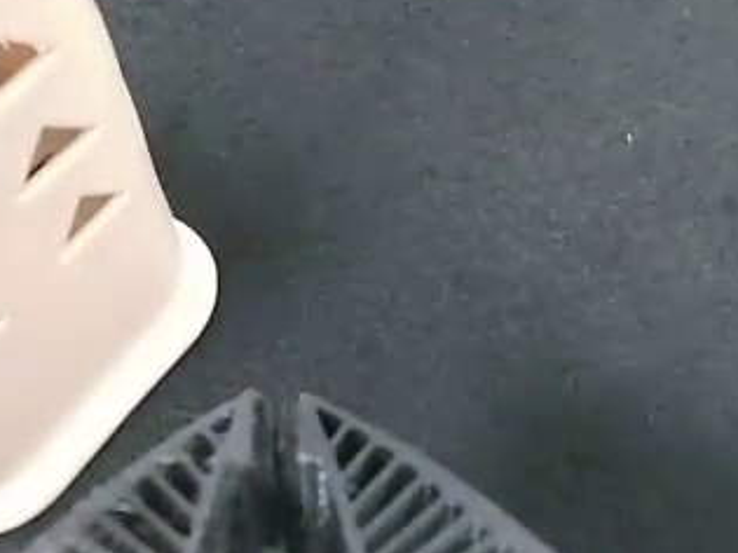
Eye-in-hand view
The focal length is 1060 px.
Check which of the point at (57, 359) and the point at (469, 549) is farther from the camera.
point at (57, 359)
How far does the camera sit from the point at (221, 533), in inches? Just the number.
4.4
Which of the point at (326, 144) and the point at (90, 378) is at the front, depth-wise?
point at (90, 378)
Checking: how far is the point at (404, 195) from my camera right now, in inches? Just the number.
8.1
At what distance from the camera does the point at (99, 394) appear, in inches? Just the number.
7.1
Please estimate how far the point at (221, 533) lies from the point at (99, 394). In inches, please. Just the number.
3.0
